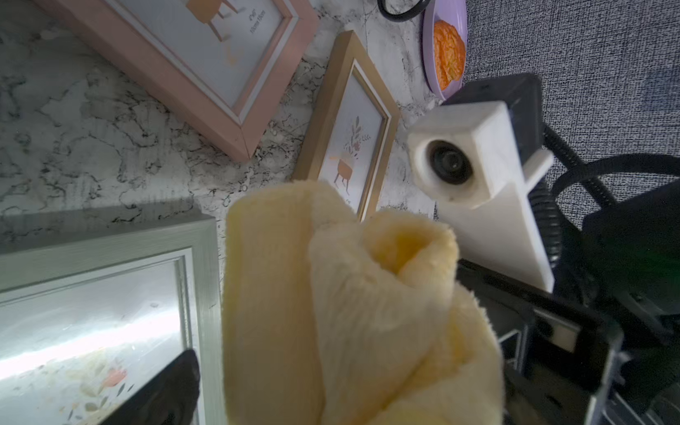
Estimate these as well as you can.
1. Would the spot at <526, 167> be farther from the viewpoint than the spot at <273, 28>?
no
2. Can you tell if the spot at <385, 102> is closer to the camera than the spot at <62, 174>?
no
3. Check which of the spot at <146, 387> and the spot at <602, 32> is farther from the camera.
the spot at <602, 32>
